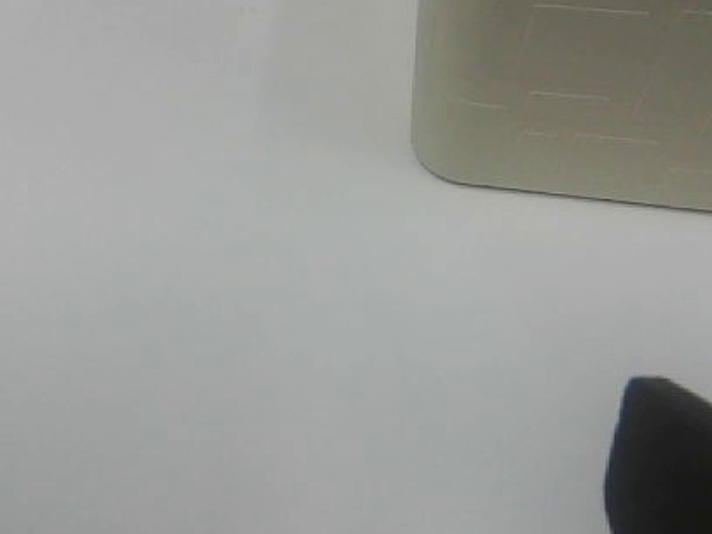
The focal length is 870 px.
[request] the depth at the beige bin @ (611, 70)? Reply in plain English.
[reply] 39.2 centimetres, roughly.
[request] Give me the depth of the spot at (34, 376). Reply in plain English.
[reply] About 38.5 centimetres.
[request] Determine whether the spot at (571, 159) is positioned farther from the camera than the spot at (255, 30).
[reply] no
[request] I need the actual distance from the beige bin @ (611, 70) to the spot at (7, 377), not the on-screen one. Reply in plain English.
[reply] Just about 30.0 centimetres.
